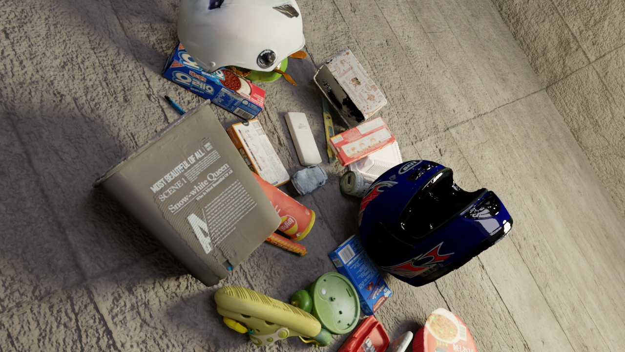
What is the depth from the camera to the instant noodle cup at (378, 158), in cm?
117.1
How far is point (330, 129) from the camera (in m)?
1.118
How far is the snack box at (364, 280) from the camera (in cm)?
97.7
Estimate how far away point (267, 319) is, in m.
0.707
